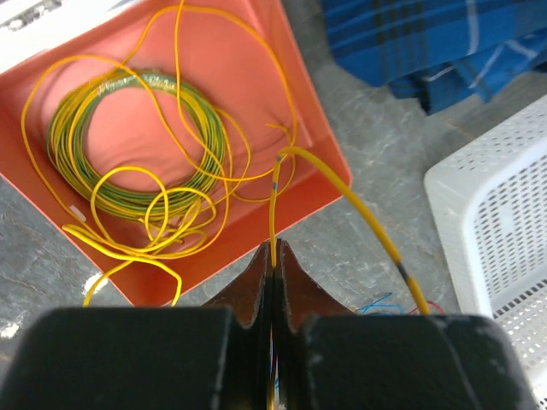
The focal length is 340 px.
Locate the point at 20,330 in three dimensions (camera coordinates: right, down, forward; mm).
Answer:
(-235, 114, 302)

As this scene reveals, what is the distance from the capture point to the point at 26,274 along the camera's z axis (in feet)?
0.932

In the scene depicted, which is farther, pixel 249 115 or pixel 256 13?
pixel 249 115

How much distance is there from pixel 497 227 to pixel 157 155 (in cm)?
41.8

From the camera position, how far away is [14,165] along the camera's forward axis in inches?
8.07

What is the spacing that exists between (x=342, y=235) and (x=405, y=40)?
0.671 feet

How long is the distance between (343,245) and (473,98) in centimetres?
20.6

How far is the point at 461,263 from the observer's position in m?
0.351

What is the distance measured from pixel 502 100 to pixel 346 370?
1.391ft

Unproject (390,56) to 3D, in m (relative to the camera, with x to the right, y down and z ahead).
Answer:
(0.075, -0.100, 0.223)

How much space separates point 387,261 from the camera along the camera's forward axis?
15.87 inches

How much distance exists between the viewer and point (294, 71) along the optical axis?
24.6 centimetres

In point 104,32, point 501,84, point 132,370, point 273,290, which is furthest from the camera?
point 501,84

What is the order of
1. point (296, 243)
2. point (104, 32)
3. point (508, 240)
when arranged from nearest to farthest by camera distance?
point (104, 32) < point (296, 243) < point (508, 240)

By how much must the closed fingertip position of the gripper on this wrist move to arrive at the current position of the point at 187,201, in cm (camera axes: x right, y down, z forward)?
(-7.5, -2.3, 13.1)

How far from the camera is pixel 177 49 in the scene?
24.6 cm

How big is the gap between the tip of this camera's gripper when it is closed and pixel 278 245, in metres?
0.016

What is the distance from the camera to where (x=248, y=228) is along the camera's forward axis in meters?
0.300

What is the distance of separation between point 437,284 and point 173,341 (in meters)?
0.482

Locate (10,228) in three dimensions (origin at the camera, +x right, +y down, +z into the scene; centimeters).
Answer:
(-21.5, 1.8, 26.6)

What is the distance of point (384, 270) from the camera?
40.8 centimetres

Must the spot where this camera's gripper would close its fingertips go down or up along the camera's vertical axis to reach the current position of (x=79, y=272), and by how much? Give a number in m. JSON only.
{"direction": "down", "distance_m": 0.040}

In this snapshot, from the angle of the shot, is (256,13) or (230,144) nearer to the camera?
(256,13)

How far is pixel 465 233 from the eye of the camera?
270 millimetres

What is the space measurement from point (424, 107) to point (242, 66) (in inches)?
6.29

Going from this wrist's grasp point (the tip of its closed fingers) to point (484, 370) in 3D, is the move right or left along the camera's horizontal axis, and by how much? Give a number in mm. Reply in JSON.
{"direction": "right", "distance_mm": 20}
